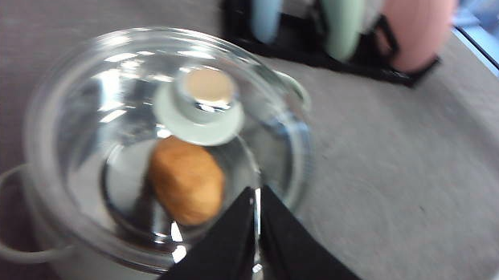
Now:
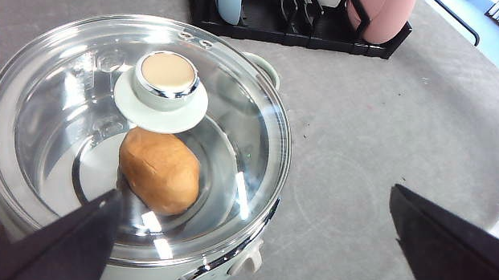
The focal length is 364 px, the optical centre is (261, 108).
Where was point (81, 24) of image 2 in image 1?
[130, 33]
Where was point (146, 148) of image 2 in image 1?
[175, 157]
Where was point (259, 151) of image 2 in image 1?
[282, 169]
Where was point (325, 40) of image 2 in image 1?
[352, 64]
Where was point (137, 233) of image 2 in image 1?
[156, 240]
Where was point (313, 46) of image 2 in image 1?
[339, 69]
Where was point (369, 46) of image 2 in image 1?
[395, 73]
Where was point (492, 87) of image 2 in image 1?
out of view
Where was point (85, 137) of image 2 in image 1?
[114, 140]
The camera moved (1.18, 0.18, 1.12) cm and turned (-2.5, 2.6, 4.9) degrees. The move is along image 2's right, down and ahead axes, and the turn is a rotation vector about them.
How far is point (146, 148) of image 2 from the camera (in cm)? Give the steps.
In image 1: (175, 157)
Lens distortion: small
Without the rotation = (175, 157) rotated by (2.5, -2.6, -4.9) degrees = (162, 149)
Parallax in x = 162 - 146 = 16 px
Pixels from centre = 162 - 261 = -99 px
Depth = (focal length * move right - pixels from centre * move ahead) / parallax = (364 * 1.18 - (-99) * 1.12) / 16 = (429.52 - (-110.88)) / 16 = 540.4 / 16 = 33.8 cm
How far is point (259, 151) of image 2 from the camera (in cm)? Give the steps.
In image 1: (282, 169)
Lens distortion: small
Without the rotation = (282, 169) rotated by (2.5, -2.6, -4.9) degrees = (270, 151)
Parallax in x = 270 - 259 = 11 px
Pixels from centre = 270 - 261 = 9 px
Depth = (focal length * move right - pixels from centre * move ahead) / parallax = (364 * 1.18 - 9 * 1.12) / 11 = (429.52 - 10.08) / 11 = 419.44 / 11 = 38.1 cm
